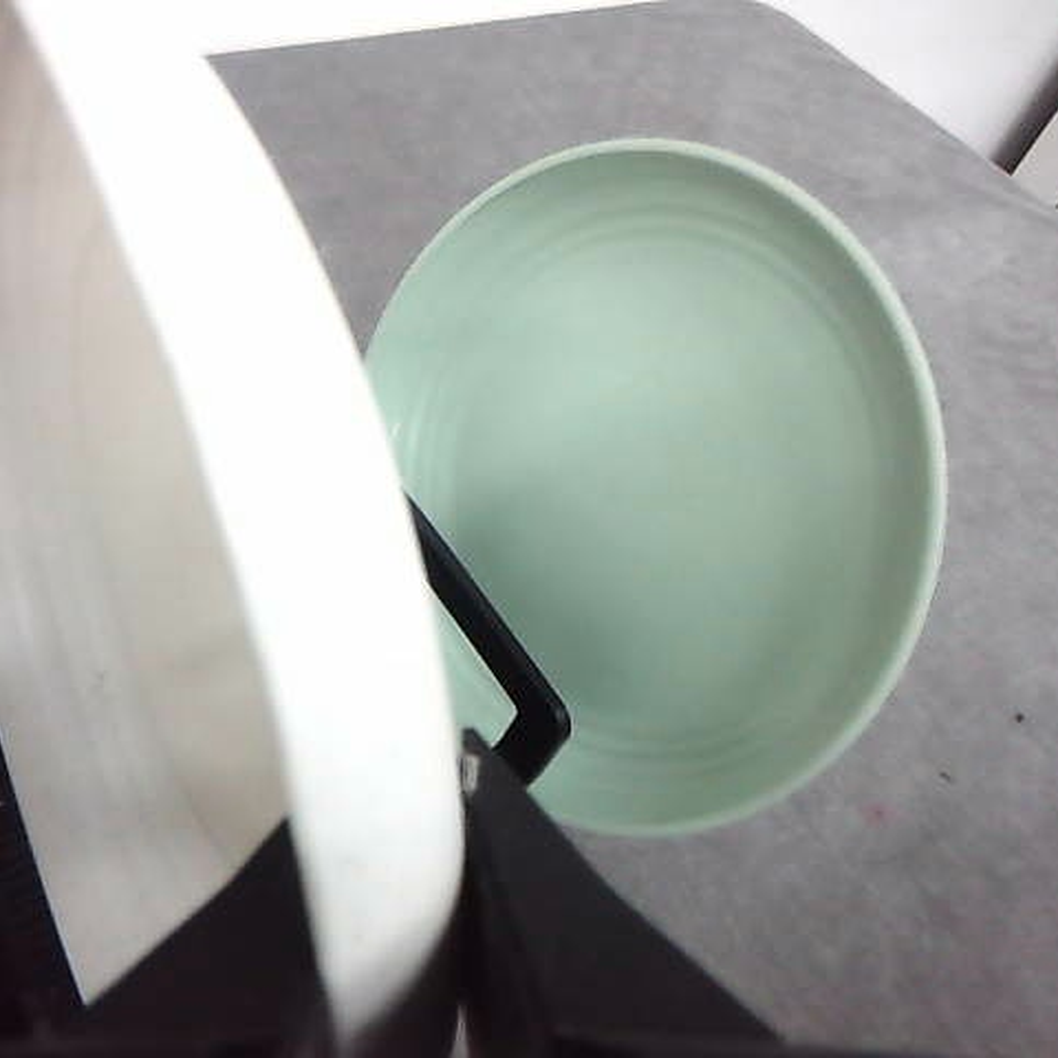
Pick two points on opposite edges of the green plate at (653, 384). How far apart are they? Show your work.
Actual size ≈ 18.7 cm
Edge pixels: (553, 158), (815, 772)
Apparent size = √((815 - 553)² + (772 - 158)²) = 668 px
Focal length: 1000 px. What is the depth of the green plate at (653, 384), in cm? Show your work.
Distance from the camera = focal length · actual size / apparent size = 1000 · 18.7 / 668 = 28.0 cm
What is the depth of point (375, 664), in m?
0.071
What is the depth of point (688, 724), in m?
0.298
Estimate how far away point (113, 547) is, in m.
0.194
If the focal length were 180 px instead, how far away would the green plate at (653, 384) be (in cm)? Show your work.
Distance from the camera = focal length · actual size / apparent size = 180 · 18.7 / 668 = 5.0 cm
